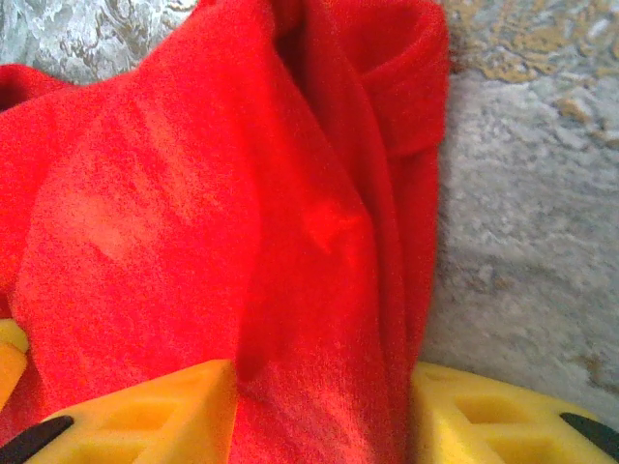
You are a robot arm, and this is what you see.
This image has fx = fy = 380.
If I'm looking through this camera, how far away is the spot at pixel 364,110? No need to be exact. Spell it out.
eight centimetres
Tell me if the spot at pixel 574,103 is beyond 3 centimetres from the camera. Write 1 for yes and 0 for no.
1
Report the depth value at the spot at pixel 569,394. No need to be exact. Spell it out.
seven centimetres
